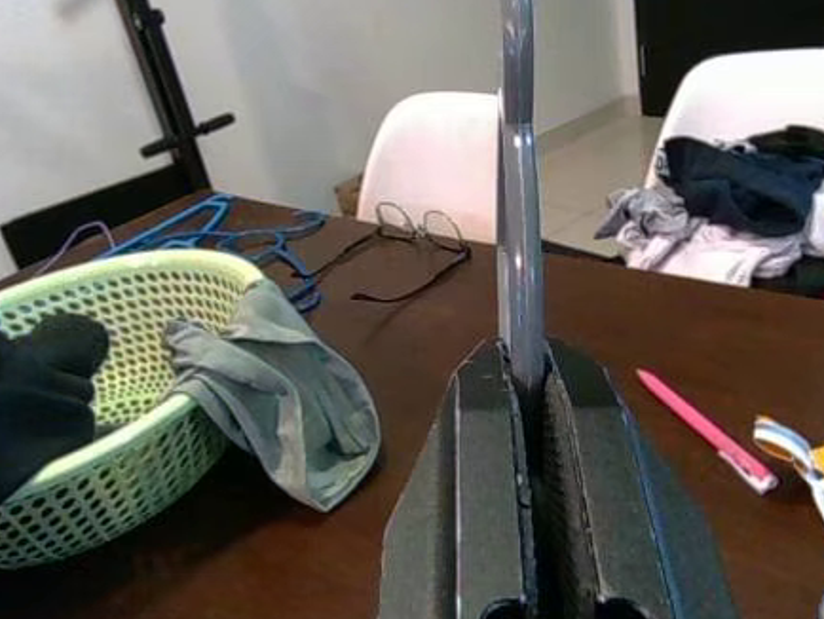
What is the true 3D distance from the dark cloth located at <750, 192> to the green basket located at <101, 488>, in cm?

roughly 75.8 cm

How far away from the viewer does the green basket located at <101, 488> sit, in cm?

It's about 43.7 cm away.

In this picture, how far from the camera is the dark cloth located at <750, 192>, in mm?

907 mm from the camera.

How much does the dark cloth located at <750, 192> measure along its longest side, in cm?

Around 18.5 cm long.

